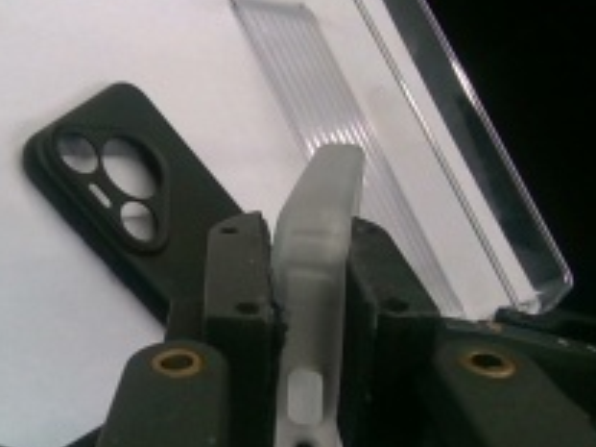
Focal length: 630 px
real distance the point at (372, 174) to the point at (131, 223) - 214 mm
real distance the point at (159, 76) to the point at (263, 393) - 260 mm
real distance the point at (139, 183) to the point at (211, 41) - 131 mm
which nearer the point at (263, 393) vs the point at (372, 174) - the point at (263, 393)
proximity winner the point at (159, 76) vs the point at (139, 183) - the point at (139, 183)
